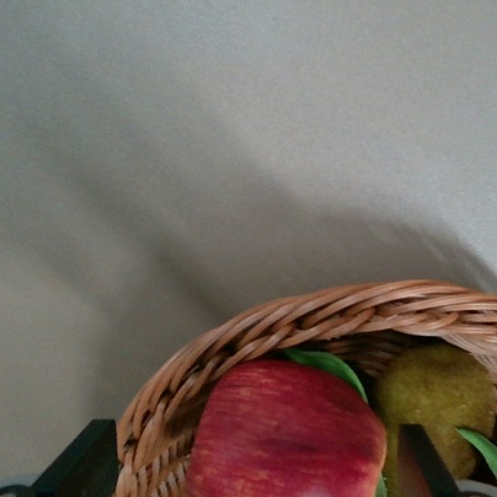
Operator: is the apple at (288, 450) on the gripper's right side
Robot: yes
